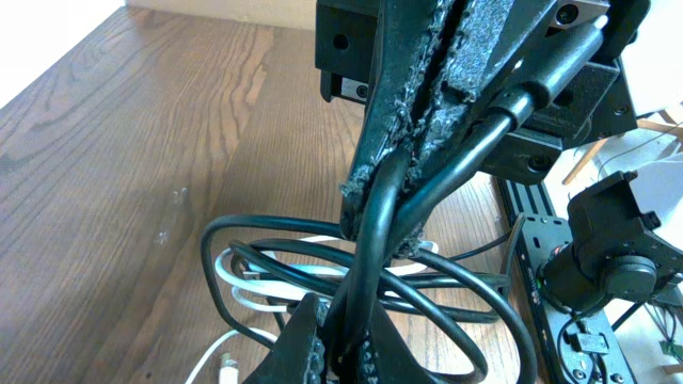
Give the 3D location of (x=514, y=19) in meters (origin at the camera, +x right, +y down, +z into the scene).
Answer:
(0.041, -0.042, 0.083)

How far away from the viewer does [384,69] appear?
8.1cm

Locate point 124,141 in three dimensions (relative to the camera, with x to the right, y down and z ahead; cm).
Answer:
(-31.1, -7.2, 48.7)

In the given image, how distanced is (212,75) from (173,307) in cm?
42.1

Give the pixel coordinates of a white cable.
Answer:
(256, 290)

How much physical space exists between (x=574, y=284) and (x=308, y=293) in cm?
35.1

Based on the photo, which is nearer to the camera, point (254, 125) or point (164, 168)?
point (164, 168)

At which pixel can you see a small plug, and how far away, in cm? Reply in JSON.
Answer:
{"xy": [231, 367], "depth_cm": 32.1}

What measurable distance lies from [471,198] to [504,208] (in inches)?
1.86

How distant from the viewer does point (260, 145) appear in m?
0.51

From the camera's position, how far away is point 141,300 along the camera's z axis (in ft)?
1.15

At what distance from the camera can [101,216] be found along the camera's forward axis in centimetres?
40.7

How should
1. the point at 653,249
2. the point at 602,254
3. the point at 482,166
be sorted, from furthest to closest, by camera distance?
the point at 602,254
the point at 653,249
the point at 482,166

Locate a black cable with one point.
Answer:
[372, 251]

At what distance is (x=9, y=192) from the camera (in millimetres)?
413

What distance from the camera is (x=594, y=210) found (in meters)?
0.31

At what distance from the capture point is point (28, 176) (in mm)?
430

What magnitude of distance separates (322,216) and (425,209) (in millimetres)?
376

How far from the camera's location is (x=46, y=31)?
565 millimetres

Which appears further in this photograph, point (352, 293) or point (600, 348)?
point (600, 348)
